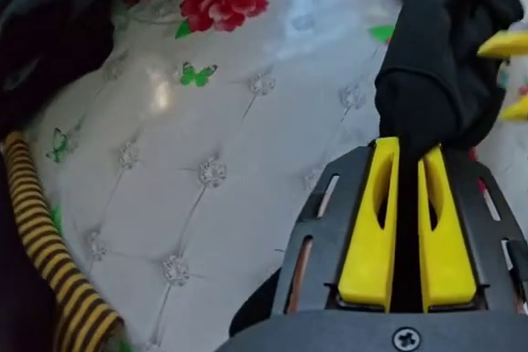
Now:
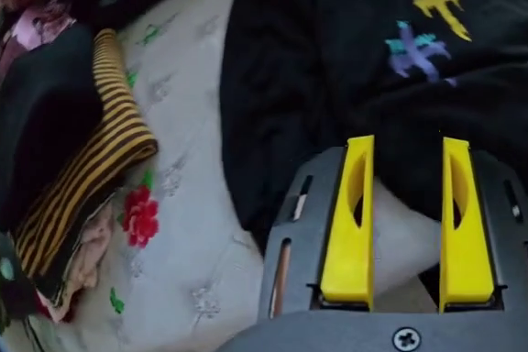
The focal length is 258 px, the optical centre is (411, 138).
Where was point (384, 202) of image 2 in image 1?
out of view
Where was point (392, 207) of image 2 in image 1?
out of view
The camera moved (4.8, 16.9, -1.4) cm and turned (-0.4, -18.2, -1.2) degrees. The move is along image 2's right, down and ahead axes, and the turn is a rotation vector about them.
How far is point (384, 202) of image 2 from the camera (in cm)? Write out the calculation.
Match in image 1: out of view, so can't triangulate
Estimated depth: about 22.9 cm
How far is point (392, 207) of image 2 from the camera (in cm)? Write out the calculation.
Match in image 1: out of view, so can't triangulate
Estimated depth: about 22.9 cm
